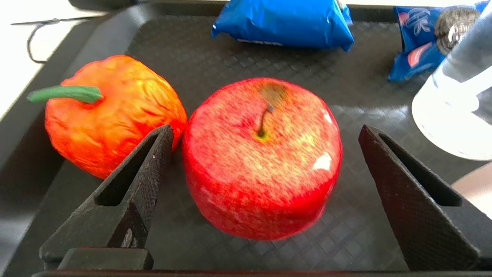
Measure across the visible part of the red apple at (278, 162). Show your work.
Actual size ≈ 7.1 cm
Edge pixels: (182, 143), (339, 174)
Size in pixels = √((339 − 182)² + (174 − 143)²) = 160 px
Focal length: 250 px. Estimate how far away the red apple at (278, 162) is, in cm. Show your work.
Depth = focal length × actual size / size in pixels = 250 × 7.1 / 160 = 11.1 cm
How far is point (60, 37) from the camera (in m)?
0.28
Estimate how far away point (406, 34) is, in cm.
18.9
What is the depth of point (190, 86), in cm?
22.4
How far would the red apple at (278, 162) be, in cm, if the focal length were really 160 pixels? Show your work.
Depth = focal length × actual size / size in pixels = 160 × 7.1 / 160 = 7.1 cm
